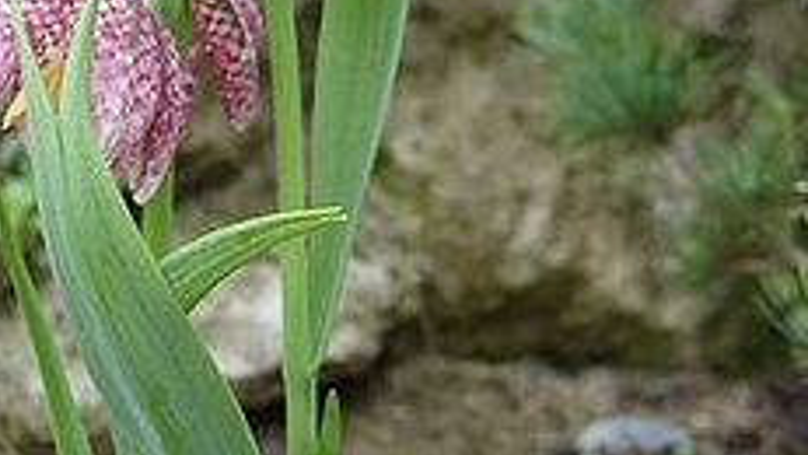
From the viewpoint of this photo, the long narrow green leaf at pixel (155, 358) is 59.3 cm away.
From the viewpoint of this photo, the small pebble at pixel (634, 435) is 100.6 cm away.
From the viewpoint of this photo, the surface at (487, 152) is 106.7 cm away.
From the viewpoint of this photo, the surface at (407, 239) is 106.5 cm away.
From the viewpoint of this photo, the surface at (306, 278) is 62.8 cm away.
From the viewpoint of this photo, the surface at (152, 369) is 59.4 cm away.
